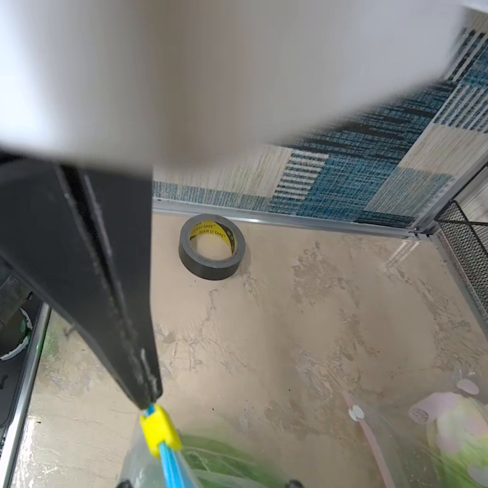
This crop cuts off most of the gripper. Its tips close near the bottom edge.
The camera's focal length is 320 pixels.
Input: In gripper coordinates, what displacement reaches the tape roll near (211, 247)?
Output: right 0.1 inches; down 3.5 inches; forward 15.9 inches
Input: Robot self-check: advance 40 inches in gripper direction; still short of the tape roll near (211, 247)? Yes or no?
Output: no
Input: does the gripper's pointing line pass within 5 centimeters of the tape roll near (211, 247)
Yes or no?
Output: no
